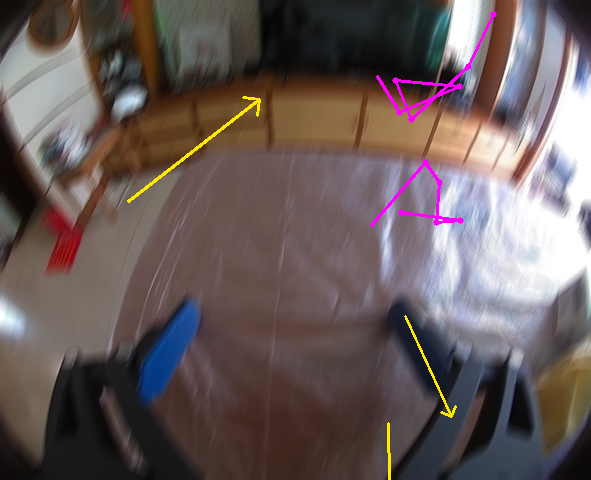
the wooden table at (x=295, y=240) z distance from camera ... 0.13 m
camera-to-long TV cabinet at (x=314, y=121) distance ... 1.25 m
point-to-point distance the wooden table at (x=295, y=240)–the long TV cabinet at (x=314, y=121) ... 1.33 m
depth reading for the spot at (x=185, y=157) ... 1.34 m
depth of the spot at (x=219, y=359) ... 0.09 m
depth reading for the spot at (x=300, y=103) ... 1.15 m
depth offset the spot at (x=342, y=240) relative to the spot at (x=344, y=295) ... 0.02 m
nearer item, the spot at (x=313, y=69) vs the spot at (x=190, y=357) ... the spot at (x=190, y=357)
